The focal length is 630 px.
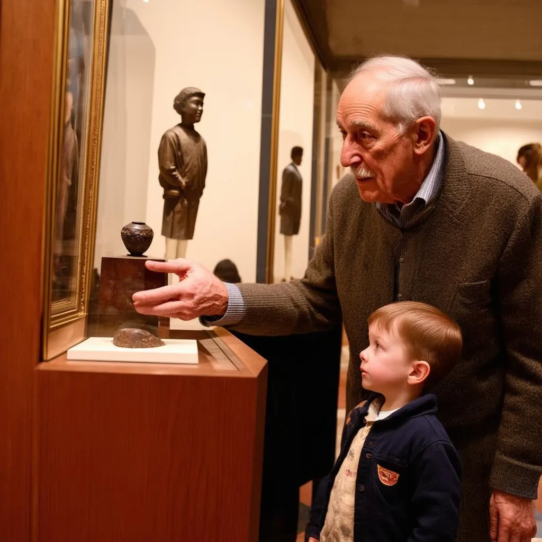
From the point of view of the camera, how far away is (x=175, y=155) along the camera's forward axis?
113 inches

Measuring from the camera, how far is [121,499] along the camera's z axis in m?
1.33

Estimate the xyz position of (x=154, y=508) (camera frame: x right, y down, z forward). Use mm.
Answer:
(-245, 498, 1332)

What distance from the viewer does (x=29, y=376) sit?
131cm

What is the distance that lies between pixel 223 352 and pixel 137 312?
23 cm

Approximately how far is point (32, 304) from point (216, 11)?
7.55 feet

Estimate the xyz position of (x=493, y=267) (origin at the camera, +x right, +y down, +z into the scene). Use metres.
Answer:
(0.56, -0.01, 1.60)

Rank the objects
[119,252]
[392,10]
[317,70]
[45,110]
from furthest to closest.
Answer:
[317,70] > [392,10] > [119,252] > [45,110]

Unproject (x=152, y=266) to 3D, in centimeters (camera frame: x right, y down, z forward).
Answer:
(-27, -1, 146)

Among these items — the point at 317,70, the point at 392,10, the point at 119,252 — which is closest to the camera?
the point at 119,252

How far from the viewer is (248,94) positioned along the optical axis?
349cm

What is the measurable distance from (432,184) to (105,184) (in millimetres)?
940

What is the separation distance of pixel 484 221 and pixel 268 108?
2294mm

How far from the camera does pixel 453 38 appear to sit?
3029 millimetres

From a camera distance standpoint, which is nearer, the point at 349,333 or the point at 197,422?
the point at 197,422

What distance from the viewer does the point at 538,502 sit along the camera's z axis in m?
2.78

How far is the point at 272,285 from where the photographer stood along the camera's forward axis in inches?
74.6

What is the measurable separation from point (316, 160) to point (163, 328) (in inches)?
108

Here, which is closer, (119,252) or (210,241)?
(119,252)

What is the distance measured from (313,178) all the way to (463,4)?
150 cm

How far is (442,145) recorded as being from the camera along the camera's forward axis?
171 cm

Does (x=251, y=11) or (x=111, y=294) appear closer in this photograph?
(x=111, y=294)

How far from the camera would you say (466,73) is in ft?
10.2
